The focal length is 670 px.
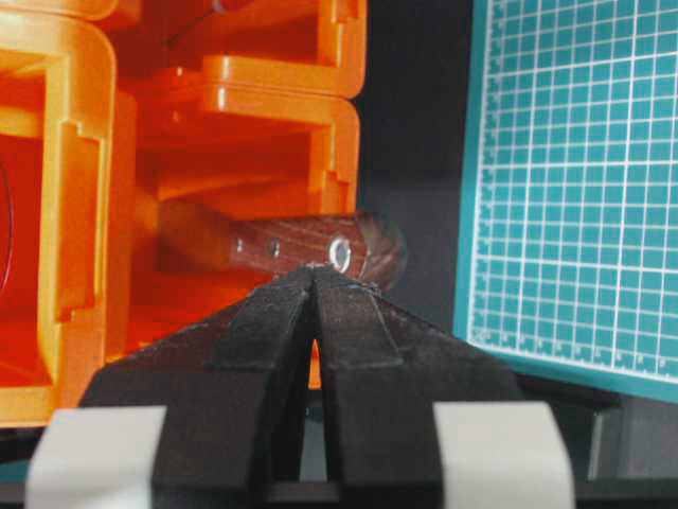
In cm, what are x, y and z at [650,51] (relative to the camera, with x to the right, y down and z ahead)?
(15.3, -9.4, 31.6)

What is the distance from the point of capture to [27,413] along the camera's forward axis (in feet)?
0.62

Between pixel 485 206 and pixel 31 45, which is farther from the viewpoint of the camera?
pixel 485 206

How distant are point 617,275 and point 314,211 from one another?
16.2cm

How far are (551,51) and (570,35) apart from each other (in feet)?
0.04

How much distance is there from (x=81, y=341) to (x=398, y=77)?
28.6 centimetres

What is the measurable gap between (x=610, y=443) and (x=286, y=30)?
238mm

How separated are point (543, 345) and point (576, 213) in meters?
0.07

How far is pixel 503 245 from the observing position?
0.36 meters

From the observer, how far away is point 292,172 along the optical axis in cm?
29.4

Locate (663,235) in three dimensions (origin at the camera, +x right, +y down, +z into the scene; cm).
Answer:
(15.4, -0.7, 30.8)

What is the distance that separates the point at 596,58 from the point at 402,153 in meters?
0.12

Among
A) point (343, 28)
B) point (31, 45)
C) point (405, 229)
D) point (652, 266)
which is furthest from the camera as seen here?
point (405, 229)

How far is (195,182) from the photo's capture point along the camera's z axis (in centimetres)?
34.8

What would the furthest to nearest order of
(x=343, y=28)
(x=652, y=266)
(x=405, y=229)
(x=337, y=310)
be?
(x=405, y=229), (x=652, y=266), (x=343, y=28), (x=337, y=310)

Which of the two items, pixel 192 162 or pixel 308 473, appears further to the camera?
pixel 308 473

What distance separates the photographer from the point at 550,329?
1.127 feet

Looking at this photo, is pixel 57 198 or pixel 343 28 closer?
pixel 57 198

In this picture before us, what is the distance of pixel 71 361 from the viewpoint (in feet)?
0.63

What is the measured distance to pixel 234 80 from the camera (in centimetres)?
23.3

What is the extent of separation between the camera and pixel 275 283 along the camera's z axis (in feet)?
0.46

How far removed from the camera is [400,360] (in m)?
0.10

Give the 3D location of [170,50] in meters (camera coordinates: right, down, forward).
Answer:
(-0.083, -0.106, 0.357)
